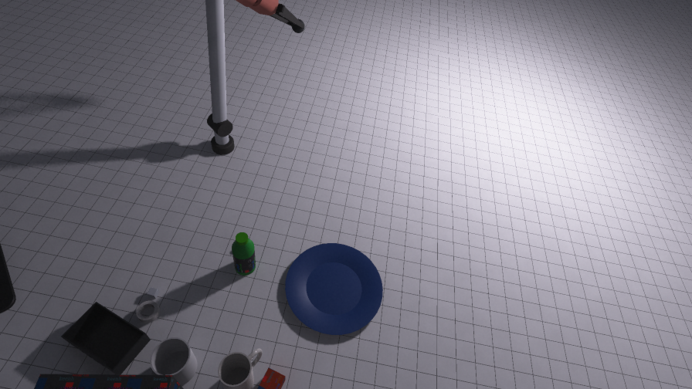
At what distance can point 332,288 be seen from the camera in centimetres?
104.6

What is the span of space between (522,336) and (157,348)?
0.904 m

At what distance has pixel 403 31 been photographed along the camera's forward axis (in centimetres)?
196.1

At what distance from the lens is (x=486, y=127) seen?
1577mm

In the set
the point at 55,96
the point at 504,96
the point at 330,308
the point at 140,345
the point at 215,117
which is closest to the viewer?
the point at 140,345

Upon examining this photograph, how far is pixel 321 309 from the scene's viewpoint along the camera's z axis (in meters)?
1.005

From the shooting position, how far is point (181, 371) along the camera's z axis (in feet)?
2.618

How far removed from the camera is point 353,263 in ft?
3.595

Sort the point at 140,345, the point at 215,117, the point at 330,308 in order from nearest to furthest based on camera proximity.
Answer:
the point at 140,345 → the point at 330,308 → the point at 215,117

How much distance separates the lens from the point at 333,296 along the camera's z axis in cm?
103.1

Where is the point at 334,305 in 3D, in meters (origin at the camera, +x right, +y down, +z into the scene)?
(-0.031, 0.291, 1.017)

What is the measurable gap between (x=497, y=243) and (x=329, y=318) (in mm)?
594

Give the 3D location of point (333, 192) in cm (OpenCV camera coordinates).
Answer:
(-4.1, -0.6, 125.4)

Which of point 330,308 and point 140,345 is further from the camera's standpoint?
point 330,308

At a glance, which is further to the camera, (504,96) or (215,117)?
(504,96)

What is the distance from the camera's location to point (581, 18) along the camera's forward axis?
236.8 centimetres

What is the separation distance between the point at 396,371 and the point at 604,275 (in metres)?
0.751

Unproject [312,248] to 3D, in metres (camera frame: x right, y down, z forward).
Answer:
(-0.095, 0.154, 1.097)

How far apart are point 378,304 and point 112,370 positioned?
2.026 feet

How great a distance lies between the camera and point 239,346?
92.5cm

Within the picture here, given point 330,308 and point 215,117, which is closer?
point 330,308

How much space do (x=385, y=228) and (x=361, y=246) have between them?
0.333 ft

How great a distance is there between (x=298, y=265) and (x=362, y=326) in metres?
0.236
